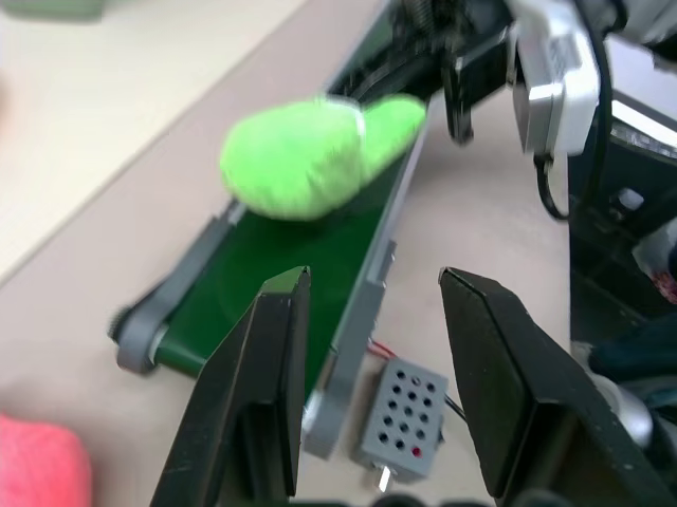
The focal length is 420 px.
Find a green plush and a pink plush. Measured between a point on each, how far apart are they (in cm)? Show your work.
Green plush: at (297, 158), depth ≈ 18.3 cm
Pink plush: at (46, 470), depth ≈ 17.7 cm
Offset in the image plane ≈ 17.2 cm
Depth offset = 18.3 - 17.7 = 0.6 cm
Distance = √(offset in the image plane² + depth offset²) = √(17.2² + 0.6²) = 17.2 cm
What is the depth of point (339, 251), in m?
0.250
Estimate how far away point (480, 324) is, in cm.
7.8
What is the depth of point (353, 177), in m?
0.198
